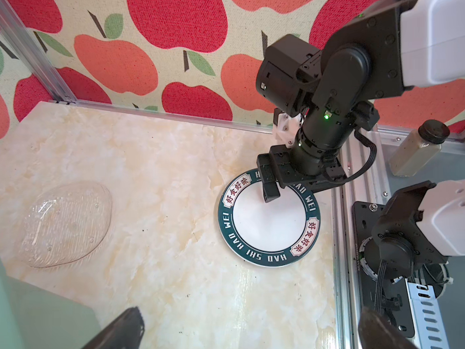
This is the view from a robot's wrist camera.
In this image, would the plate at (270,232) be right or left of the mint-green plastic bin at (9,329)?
right
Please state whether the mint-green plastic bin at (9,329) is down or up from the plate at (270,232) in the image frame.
down
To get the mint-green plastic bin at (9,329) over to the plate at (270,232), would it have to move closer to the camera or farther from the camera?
farther
